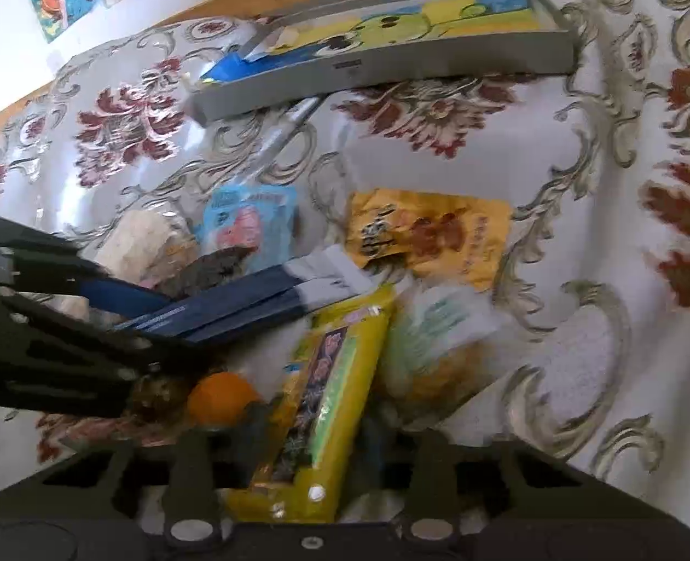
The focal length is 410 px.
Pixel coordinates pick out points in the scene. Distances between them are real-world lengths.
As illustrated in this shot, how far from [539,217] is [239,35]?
460 mm

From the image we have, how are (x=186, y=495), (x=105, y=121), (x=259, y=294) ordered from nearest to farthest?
1. (x=186, y=495)
2. (x=259, y=294)
3. (x=105, y=121)

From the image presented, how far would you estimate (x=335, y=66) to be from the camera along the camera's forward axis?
31.0 centimetres

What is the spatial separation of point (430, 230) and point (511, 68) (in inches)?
6.44

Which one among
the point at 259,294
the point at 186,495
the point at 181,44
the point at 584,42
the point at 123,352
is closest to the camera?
the point at 186,495

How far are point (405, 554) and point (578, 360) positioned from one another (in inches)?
3.85

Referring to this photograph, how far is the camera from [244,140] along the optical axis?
379 mm

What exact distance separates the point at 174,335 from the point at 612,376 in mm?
196

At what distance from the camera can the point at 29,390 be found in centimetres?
9.6

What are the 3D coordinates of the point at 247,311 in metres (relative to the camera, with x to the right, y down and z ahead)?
(-0.051, 0.016, 0.207)

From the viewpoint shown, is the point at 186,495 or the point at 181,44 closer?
the point at 186,495

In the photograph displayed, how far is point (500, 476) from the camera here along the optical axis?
69mm

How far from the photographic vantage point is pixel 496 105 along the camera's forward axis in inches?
10.03

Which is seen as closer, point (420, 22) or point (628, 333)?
point (628, 333)

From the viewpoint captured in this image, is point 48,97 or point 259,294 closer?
point 259,294

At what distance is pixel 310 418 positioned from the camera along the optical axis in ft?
0.459

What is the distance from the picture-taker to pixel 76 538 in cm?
4.2

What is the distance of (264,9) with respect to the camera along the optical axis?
50.5 cm

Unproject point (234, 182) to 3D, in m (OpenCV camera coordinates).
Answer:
(-0.082, -0.075, 0.294)

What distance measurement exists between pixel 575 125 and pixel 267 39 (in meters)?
0.433

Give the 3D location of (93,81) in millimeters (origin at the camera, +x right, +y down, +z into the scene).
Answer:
(-328, -277, 425)

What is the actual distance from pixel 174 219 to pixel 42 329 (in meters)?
0.209

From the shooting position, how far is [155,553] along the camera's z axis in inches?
1.75
